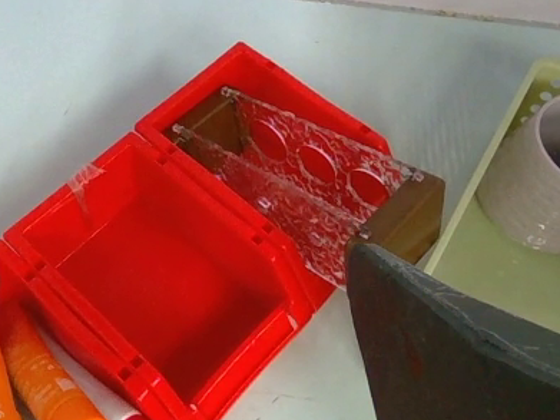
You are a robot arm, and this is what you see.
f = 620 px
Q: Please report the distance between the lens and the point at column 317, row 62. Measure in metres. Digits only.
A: 0.601
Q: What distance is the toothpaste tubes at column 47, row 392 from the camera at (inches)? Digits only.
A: 13.4
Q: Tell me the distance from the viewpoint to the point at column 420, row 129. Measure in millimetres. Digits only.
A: 578
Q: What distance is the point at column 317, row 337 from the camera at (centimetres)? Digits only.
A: 47.0
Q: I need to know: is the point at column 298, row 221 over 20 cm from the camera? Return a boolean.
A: True
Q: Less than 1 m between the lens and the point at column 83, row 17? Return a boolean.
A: True
